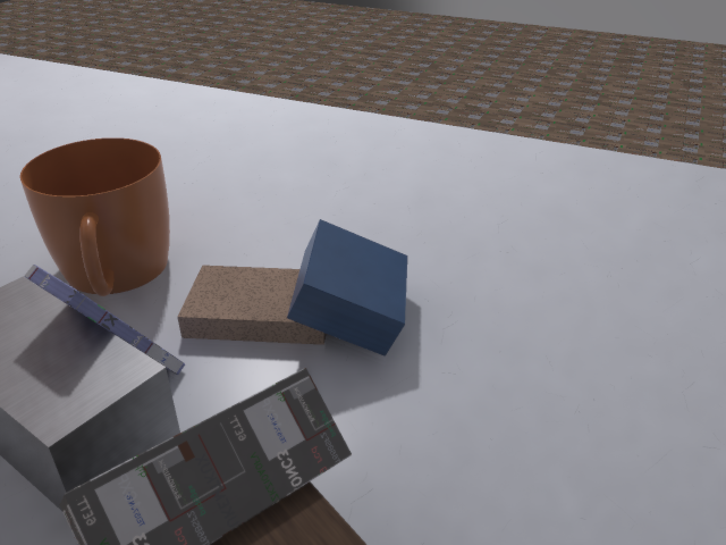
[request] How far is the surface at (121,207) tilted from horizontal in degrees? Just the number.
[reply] 89
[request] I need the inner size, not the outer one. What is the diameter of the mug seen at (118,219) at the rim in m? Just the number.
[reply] 0.096
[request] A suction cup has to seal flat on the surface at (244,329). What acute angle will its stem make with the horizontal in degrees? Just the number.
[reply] 0
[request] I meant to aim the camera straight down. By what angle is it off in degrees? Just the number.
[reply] 55
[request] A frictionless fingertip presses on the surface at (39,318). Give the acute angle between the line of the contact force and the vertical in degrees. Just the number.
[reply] 0
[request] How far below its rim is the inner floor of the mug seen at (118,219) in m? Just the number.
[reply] 0.083
